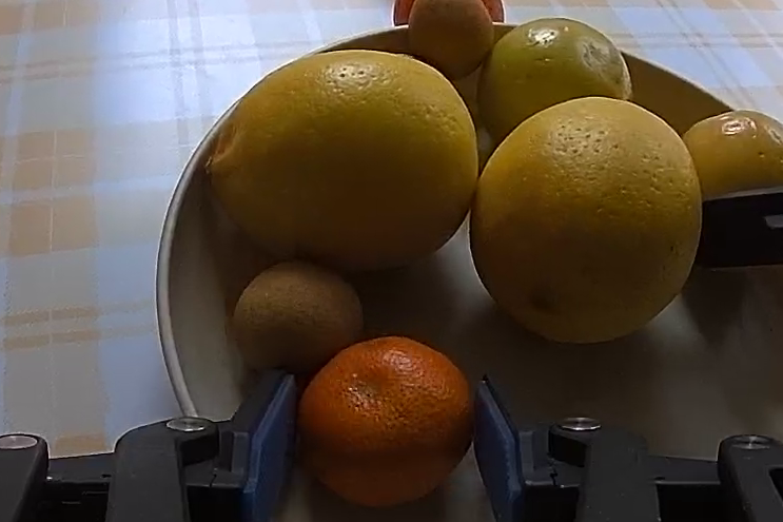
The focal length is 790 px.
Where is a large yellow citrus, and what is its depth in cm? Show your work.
Pixel: (345, 162)
Endpoints: (221, 132), (474, 183)
Span in the image = sqrt((474 - 221)^2 + (183 - 132)^2) = 258 px
Real span ≈ 6.0 cm
Depth = focal length * real span / span in the image = 790 * 6.0 / 258 = 18.4 cm
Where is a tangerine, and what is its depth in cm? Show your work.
Pixel: (386, 410)
Endpoints: (384, 337), (384, 505)
Span in the image = 505 - 337 = 168 px
Real span ≈ 3.2 cm
Depth = focal length * real span / span in the image = 790 * 3.2 / 168 = 15.0 cm
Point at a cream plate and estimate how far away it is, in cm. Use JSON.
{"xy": [766, 353], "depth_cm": 20.2}
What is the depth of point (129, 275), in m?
0.202
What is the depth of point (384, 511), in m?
0.158
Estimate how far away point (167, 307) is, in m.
0.161
